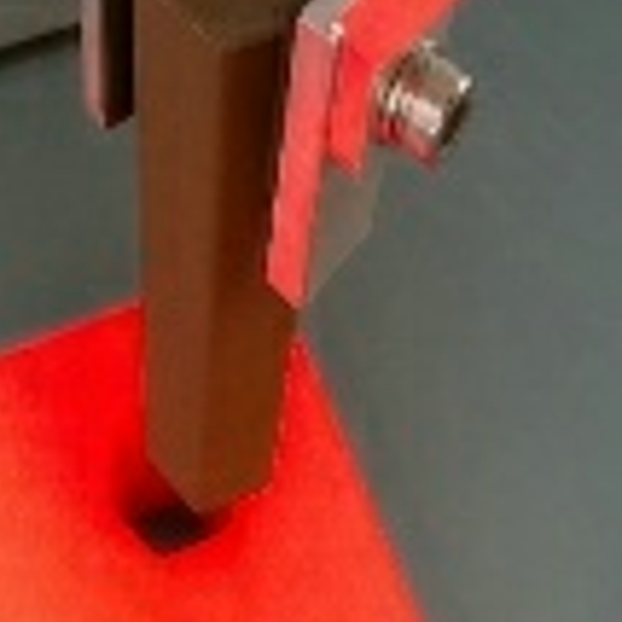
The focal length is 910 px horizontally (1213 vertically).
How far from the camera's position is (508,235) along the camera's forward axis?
34.8 cm

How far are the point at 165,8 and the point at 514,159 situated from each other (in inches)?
10.19

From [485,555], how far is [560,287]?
3.45 inches

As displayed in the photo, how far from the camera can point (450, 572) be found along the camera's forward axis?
283 millimetres

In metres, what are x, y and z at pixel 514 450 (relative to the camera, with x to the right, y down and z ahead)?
(0.064, 0.034, 0.307)

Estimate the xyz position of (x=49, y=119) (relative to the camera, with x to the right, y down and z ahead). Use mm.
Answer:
(-101, -56, 343)

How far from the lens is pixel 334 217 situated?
0.136m

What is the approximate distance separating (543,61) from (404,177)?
81 millimetres

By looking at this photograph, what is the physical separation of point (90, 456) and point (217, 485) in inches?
1.96

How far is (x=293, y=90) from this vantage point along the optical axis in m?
0.121

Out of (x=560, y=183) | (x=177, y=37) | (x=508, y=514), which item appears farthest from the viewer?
(x=560, y=183)

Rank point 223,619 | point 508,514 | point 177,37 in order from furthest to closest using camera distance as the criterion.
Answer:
point 508,514
point 223,619
point 177,37

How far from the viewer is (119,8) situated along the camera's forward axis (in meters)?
0.140

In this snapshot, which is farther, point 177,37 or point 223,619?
point 223,619

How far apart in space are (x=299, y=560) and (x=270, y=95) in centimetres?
11.6

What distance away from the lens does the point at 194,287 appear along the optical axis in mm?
154

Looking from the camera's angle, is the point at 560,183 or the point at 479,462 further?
the point at 560,183

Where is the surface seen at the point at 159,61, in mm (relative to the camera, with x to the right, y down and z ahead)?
(-22, -27, 132)

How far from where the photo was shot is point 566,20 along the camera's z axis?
1.331 ft

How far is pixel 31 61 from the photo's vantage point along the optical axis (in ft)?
1.165

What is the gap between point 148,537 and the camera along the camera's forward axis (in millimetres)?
258

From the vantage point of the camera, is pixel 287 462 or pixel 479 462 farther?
pixel 479 462

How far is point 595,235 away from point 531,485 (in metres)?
0.088
